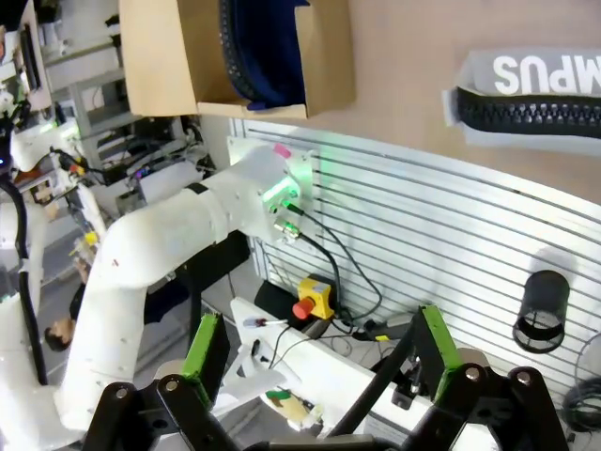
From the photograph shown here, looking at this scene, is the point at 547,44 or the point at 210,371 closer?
the point at 210,371

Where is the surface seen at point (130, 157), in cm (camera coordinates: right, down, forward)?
(-116.9, -51.6, 210.9)

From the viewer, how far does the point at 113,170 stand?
6.214 feet

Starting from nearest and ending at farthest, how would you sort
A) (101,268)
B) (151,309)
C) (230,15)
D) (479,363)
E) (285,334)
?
1. (479,363)
2. (230,15)
3. (101,268)
4. (285,334)
5. (151,309)

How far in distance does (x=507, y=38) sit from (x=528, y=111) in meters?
0.099

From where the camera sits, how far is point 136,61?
1.468ft

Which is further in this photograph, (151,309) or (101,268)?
(151,309)

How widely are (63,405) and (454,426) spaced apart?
0.534 metres

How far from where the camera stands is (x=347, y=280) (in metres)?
0.729

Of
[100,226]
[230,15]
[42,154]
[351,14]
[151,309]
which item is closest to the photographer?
[230,15]

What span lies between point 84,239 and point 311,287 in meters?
2.029

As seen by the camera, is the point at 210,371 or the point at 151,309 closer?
the point at 210,371

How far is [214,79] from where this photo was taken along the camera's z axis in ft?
1.355

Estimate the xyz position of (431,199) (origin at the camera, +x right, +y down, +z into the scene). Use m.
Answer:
(0.207, -0.052, 0.514)

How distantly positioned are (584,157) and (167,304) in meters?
2.887

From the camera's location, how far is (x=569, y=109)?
0.159 m

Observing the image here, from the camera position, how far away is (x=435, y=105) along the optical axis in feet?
0.989

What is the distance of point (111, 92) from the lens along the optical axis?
2294 millimetres

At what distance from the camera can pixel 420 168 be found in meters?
0.501

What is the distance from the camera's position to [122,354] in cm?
43.1

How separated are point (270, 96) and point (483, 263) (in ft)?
1.358

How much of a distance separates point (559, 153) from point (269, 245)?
27.51 inches

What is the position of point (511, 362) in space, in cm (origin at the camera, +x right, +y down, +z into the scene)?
(39.9, 24.5, 53.0)
